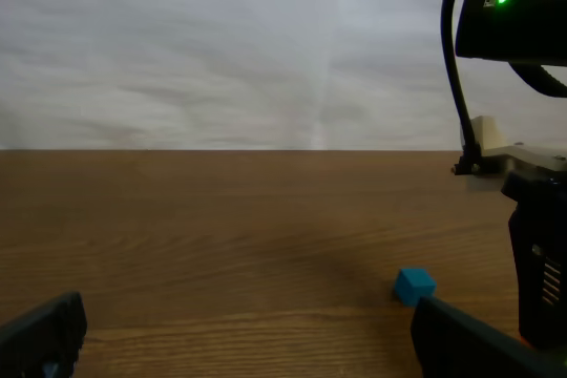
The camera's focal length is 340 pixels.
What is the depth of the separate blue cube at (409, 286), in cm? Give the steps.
Physical size ≈ 3.8 cm
Edges: (396, 294), (429, 275)
Size in the image = √((429 - 396)² + (294 - 275)²) = 38 px
Depth = focal length × physical size / size in the image = 340 × 3.8 / 38 = 34.0 cm
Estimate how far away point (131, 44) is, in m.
0.537
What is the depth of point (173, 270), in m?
0.358
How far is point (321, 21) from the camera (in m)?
0.563
